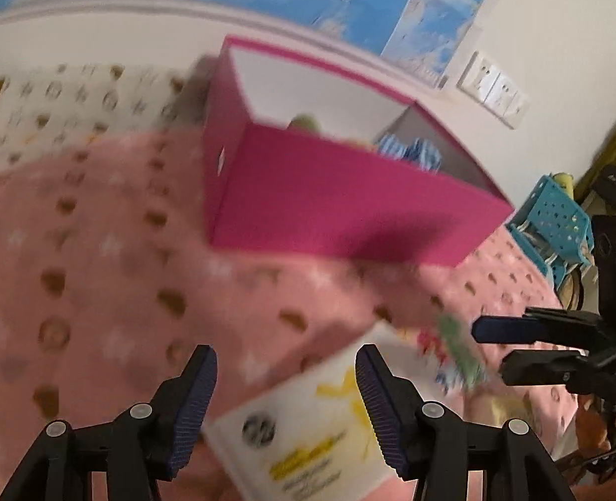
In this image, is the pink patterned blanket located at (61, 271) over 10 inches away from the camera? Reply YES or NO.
NO.
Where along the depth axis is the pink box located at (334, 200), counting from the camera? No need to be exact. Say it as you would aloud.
Eight inches.
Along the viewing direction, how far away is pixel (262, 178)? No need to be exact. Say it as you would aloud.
Seven inches.
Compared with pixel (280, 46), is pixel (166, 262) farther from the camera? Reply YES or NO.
NO.
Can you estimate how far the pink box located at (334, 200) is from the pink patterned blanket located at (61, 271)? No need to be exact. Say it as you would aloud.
Seven inches.
